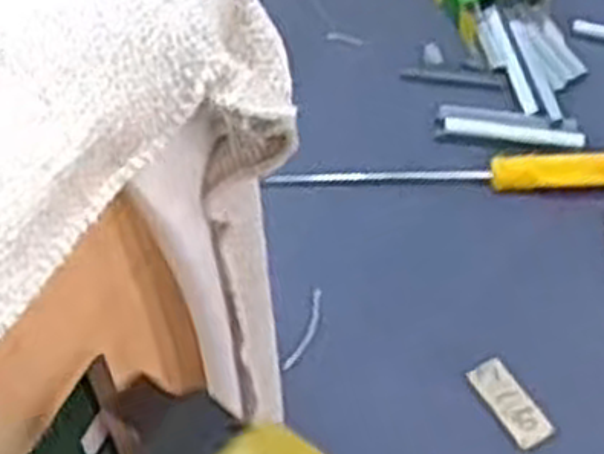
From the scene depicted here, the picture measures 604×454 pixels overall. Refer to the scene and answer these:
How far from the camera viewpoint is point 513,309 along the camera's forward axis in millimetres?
829

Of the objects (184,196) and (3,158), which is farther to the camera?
(184,196)

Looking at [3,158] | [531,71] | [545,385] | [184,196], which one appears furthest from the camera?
[531,71]

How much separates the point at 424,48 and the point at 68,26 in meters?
0.618

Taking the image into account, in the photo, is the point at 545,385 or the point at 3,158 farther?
the point at 545,385

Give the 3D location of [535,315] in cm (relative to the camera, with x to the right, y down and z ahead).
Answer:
(15.7, 5.9, 82.3)

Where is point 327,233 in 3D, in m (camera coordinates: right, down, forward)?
(0.018, 0.004, 0.846)

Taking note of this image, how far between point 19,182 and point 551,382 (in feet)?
1.759

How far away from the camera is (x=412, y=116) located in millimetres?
918

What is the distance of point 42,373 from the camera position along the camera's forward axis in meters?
0.388

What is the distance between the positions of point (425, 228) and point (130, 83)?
1.688 ft

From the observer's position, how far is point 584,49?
3.104 ft

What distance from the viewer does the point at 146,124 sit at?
0.366 meters

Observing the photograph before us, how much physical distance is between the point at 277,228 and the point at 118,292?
428mm

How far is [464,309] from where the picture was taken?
0.829m

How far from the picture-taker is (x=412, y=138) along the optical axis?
2.980ft

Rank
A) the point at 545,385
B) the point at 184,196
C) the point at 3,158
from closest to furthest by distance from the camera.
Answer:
the point at 3,158
the point at 184,196
the point at 545,385

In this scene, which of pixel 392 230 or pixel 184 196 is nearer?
pixel 184 196

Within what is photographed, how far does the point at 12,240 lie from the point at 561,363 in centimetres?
54.1

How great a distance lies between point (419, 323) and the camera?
2.697 feet

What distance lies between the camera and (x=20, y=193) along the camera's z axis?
33.9 centimetres

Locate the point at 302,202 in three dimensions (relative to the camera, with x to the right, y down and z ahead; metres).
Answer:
(0.000, -0.017, 0.854)
